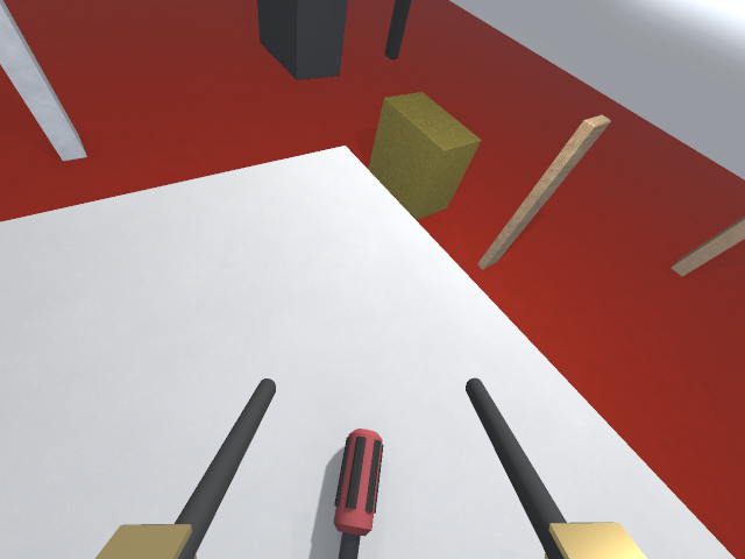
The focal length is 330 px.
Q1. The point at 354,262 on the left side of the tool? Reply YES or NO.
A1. YES

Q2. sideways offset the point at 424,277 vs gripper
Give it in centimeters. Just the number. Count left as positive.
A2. -4.7

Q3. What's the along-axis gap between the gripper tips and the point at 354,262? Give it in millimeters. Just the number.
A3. 143

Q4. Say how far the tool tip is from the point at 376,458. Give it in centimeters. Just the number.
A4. 5.7

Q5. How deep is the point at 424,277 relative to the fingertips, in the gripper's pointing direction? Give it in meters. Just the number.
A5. 0.145

